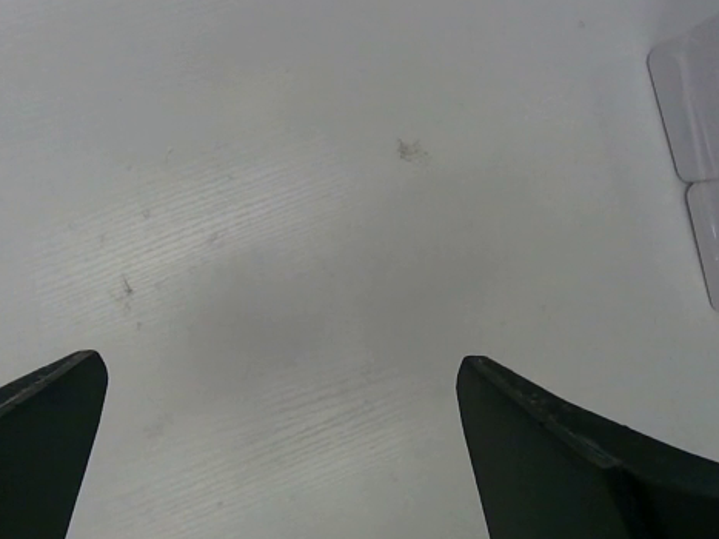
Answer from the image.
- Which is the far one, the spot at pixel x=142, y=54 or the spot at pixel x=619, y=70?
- the spot at pixel x=619, y=70
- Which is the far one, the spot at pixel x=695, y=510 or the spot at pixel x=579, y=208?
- the spot at pixel x=579, y=208
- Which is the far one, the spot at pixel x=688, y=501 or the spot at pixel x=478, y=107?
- the spot at pixel x=478, y=107
